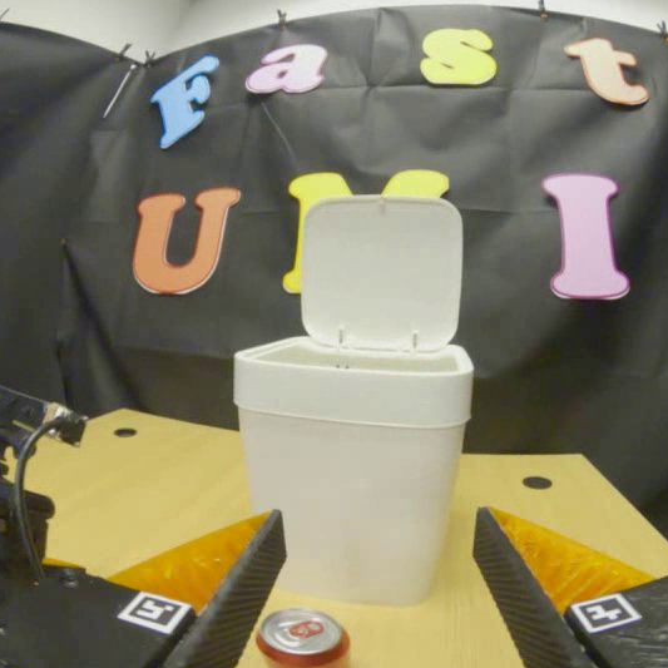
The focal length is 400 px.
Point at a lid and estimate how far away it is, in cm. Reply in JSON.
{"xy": [382, 242], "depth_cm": 45.7}
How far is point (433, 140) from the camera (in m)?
0.786
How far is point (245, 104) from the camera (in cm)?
85.2
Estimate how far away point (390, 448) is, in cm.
29.7
